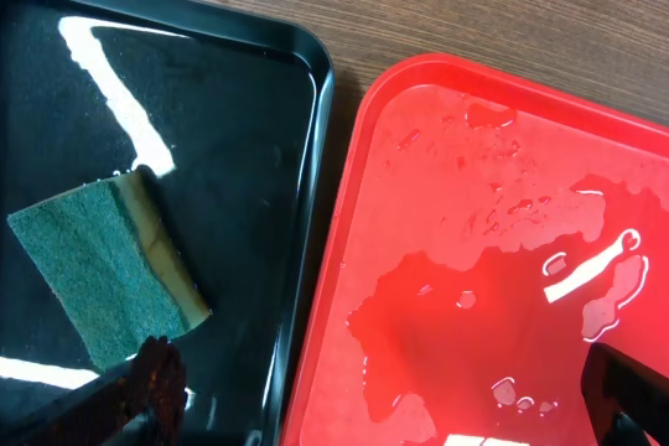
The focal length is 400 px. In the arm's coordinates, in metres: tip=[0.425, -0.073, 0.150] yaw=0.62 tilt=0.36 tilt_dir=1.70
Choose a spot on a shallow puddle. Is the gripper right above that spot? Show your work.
Shallow puddle: pixel (519, 309)
Where the gripper would land: (337, 246)
Error right in the image ≈ 0.126 m
Error up in the image ≈ -0.049 m
Image right, in the arm's axes = (cos(yaw), sin(yaw)) = (cos(0.62), sin(0.62)) = (0.814, 0.581)
Image up, in the arm's axes = (-sin(yaw), cos(yaw)) = (-0.581, 0.814)
Move = error right * image right + error up * image up = 0.126 * (0.814, 0.581) + (-0.049) * (-0.581, 0.814) = (0.131, 0.033) m
Target = tip + move = (0.425, -0.073) + (0.131, 0.033) = (0.556, -0.040) m
Length of the move = sqrt(0.131^2 + 0.033^2) = 0.135 m
Lined up (within 0.02 m)? 0.135 >= 0.02, so no
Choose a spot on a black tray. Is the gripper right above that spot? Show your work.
Black tray: pixel (234, 112)
Where the gripper would land: (337, 246)
Error right in the image ≈ -0.057 m
Error up in the image ≈ 0.078 m
Image right, in the arm's axes = (cos(yaw), sin(yaw)) = (cos(0.62), sin(0.62)) = (0.814, 0.581)
Image up, in the arm's axes = (-sin(yaw), cos(yaw)) = (-0.581, 0.814)
Move = error right * image right + error up * image up = -0.057 * (0.814, 0.581) + 0.078 * (-0.581, 0.814) = (-0.092, 0.030) m
Target = tip + move = (0.425, -0.073) + (-0.092, 0.030) = (0.333, -0.043) m
Length of the move = sqrt((-0.092)^2 + 0.030^2) = 0.097 m
Lined up (within 0.02 m)? 0.097 >= 0.02, so no
